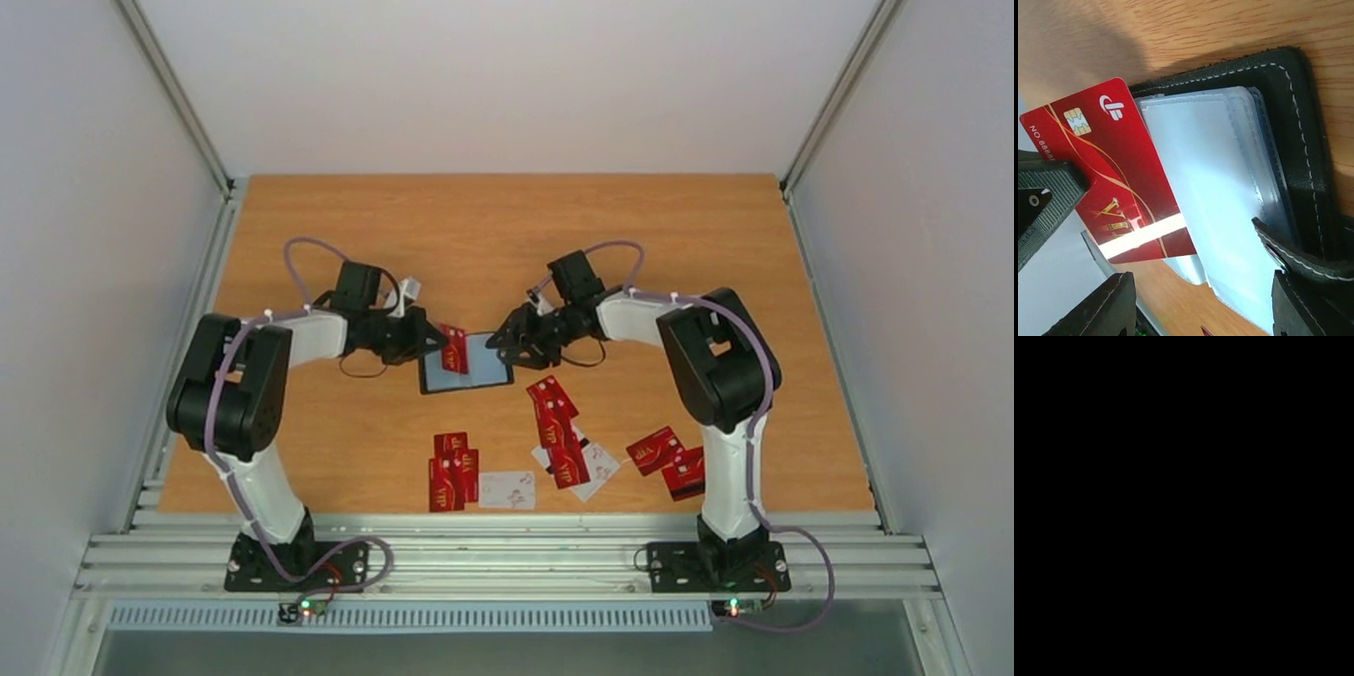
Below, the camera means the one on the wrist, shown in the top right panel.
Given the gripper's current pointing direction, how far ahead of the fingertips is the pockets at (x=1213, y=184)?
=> roughly 24 mm
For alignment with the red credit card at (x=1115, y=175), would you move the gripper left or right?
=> left
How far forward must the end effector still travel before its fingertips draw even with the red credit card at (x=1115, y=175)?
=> roughly 56 mm
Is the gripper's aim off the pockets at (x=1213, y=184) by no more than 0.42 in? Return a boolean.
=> false
